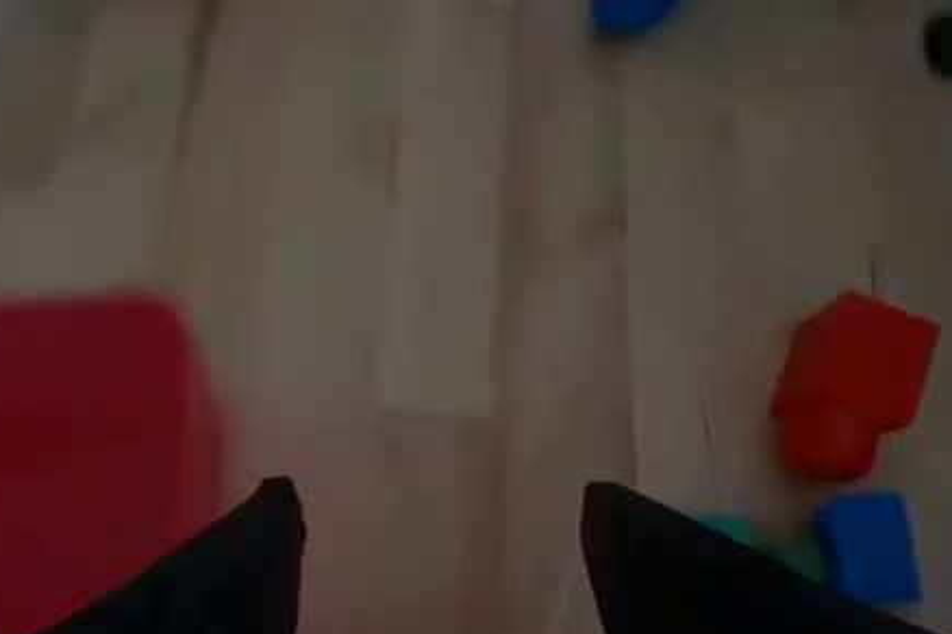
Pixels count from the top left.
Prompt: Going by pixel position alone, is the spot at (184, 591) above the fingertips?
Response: No.

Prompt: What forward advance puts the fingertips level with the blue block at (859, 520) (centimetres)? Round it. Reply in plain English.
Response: Along where the gripper points, the separation between its tips and the blue block at (859, 520) is 9 centimetres.

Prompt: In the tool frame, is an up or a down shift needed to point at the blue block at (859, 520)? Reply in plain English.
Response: For pointing at the blue block at (859, 520), the required vertical shift in the gripper's frame is down.

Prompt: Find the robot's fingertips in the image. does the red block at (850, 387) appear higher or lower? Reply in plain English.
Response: In the image, the red block at (850, 387) appears higher than the robot's fingertips.

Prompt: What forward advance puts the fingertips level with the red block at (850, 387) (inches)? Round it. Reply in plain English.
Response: The approach-axis offset between the TCP and the red block at (850, 387) is 4 inches.

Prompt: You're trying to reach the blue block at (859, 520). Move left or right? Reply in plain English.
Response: Aligning the TCP with the blue block at (859, 520) requires a shift to the right.

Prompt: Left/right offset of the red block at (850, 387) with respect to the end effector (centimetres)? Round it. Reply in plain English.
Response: The off-center distance of the red block at (850, 387) from the gripper centerline is 13 centimetres right.

